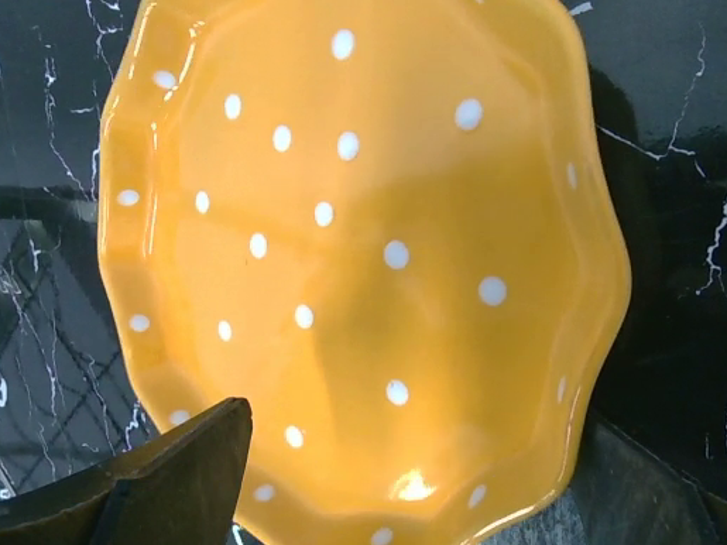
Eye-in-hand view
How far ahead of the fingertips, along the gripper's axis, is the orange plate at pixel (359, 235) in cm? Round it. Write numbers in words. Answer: Five centimetres.
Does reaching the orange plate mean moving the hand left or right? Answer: Left.
